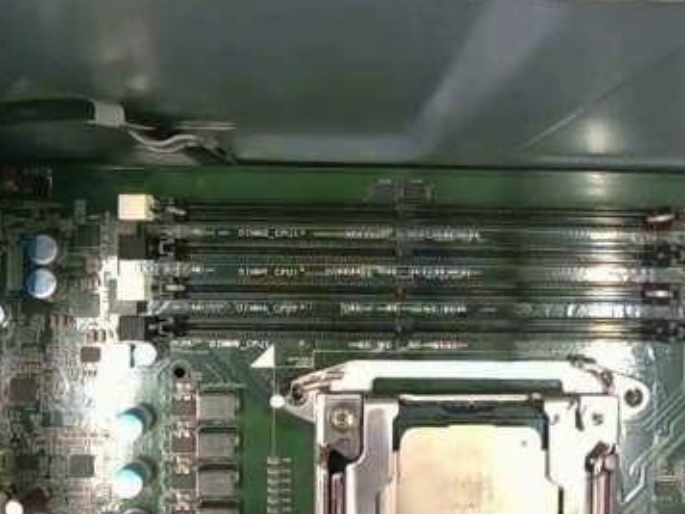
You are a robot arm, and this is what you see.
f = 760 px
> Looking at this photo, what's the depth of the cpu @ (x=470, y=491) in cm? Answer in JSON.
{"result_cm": 20.4}
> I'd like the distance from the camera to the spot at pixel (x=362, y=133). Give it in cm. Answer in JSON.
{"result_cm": 18.4}
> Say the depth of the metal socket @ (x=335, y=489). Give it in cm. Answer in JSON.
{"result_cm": 20.6}
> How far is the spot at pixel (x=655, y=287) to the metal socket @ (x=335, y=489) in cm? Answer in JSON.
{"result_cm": 10.5}
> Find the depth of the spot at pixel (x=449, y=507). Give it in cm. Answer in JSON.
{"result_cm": 20.4}
